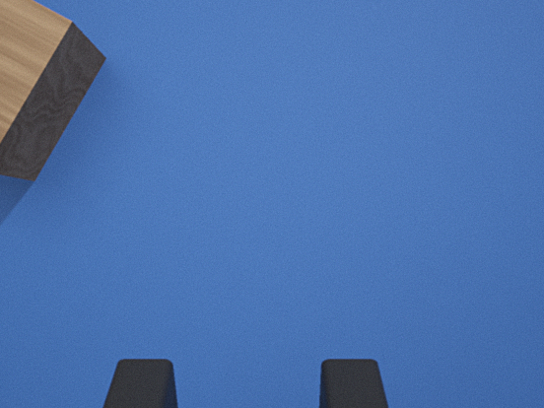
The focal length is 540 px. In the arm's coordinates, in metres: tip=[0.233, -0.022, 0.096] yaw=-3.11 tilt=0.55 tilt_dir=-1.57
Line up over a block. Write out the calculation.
Block: at (6, 73)
Going straight down, the gripper lands at: (253, 320)
Offset right in the picture ≈ -0.059 m
Offset up in the picture ≈ 0.064 m
Picture right, in the arm's axes = (cos(yaw), sin(yaw)) = (cos(-3.11), sin(-3.11)) = (-1.000, -0.032)
Picture up, in the arm's axes = (-sin(yaw), cos(yaw)) = (0.032, -1.000)
Move = offset right · picture right + offset up · picture up = -0.059 · (-1.000, -0.032) + 0.064 · (0.032, -1.000) = (0.061, -0.062) m
Target = tip + move = (0.233, -0.022) + (0.061, -0.062) = (0.294, -0.084) m
Length of the move = √(0.061² + (-0.062)²) = 0.087 m
Lined up before the move (within 0.02 m)? 0.087 ≥ 0.02, so no
